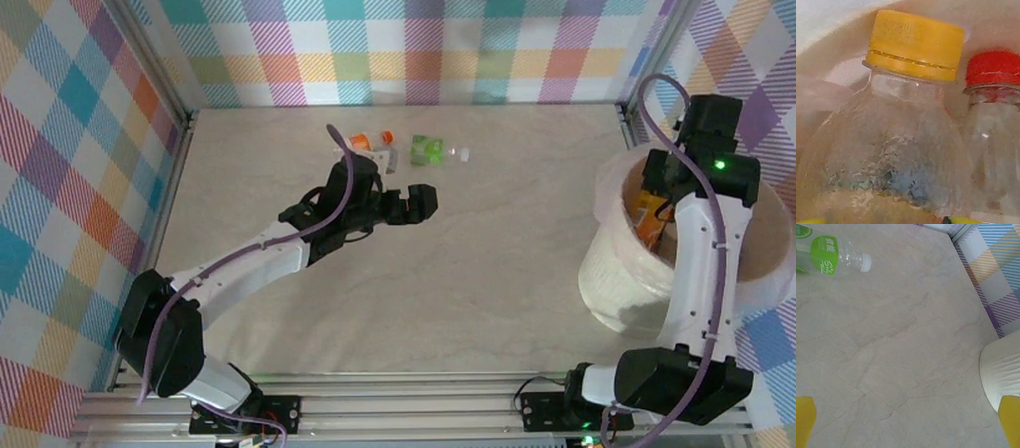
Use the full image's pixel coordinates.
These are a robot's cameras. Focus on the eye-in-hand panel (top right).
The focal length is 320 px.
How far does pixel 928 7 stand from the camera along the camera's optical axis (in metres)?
0.113

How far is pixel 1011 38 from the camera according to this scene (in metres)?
0.144

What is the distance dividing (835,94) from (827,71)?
0.050 ft

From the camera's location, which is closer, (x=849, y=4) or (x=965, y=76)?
(x=849, y=4)

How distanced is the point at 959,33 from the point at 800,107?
0.060 metres

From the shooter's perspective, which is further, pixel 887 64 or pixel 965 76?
pixel 965 76

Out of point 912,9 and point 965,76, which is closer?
point 912,9

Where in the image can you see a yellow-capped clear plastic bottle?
[891,162]

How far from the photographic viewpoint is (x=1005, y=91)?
0.160 m

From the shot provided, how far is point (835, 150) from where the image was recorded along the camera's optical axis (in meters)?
0.098

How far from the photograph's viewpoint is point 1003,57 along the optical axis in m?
0.157

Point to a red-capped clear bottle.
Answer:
[1005, 154]

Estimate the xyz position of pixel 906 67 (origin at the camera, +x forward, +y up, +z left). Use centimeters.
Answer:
(9.9, 1.4, 0.1)

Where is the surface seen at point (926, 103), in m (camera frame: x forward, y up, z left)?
(0.105, 0.003, -0.006)

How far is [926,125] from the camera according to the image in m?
0.103

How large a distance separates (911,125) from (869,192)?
0.024 metres

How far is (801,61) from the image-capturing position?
0.096 metres

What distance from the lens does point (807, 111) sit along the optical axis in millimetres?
115
